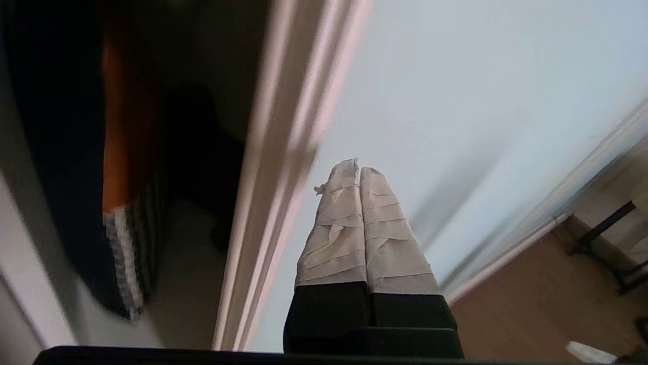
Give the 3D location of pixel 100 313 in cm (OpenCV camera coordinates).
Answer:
(-33.6, 19.2, 49.2)

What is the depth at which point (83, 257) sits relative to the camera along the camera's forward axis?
1.327 feet

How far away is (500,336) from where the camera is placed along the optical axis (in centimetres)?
140.6

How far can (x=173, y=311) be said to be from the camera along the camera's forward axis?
0.53 m

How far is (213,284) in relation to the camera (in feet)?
1.90

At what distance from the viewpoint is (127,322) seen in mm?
491

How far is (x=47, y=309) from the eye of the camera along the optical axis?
0.872ft

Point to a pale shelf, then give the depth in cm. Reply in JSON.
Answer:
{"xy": [193, 274], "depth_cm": 58.3}

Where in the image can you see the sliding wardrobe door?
[456, 90]

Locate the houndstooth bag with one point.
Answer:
(121, 239)

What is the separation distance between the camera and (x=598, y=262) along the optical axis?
1931mm

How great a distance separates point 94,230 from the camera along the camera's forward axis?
0.38 metres
